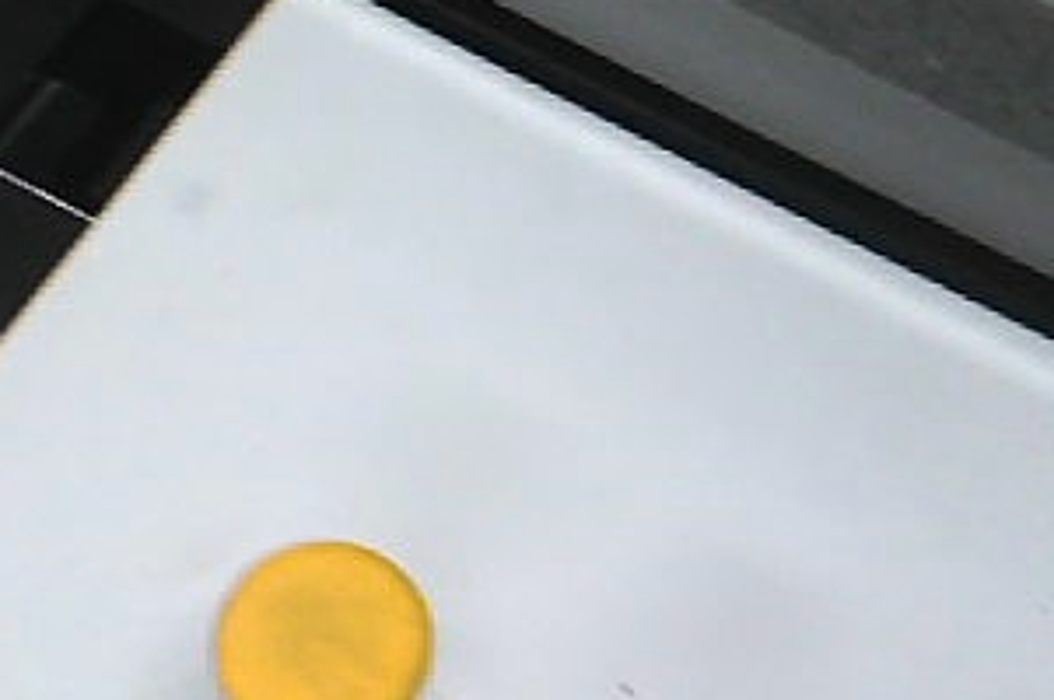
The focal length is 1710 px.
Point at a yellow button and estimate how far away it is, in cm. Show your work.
Location: (323, 631)
Edges: (218, 649), (428, 649)
Span in the image = 428 - 218 = 210 px
Real span ≈ 3.5 cm
Depth = focal length × real span / span in the image = 1710 × 3.5 / 210 = 28.5 cm
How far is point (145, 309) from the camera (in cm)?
39.8
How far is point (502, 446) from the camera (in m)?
0.395
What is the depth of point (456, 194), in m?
0.423
